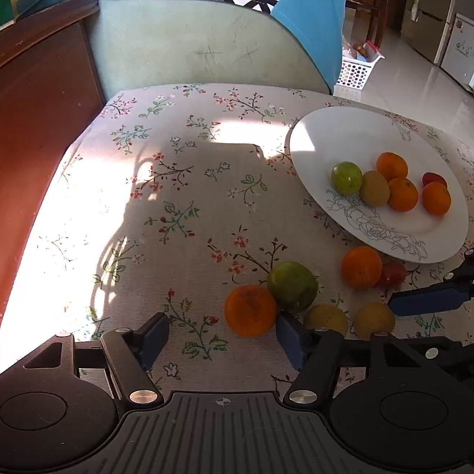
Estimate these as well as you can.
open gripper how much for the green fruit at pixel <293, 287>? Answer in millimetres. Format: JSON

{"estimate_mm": 27}

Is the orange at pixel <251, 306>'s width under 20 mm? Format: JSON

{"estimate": false}

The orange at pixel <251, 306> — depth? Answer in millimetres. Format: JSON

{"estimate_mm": 151}

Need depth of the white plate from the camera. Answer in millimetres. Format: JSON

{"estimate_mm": 248}

